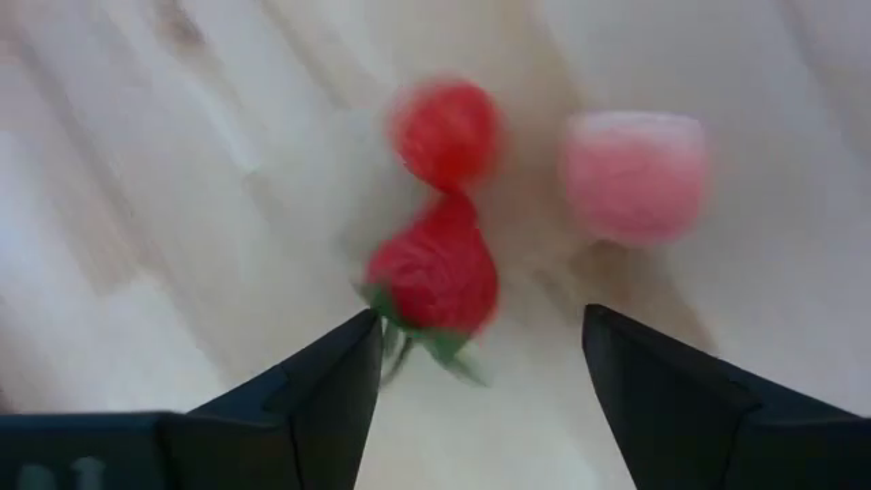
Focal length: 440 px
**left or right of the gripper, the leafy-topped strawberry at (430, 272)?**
Left.

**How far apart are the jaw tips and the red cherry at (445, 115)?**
0.05 metres.

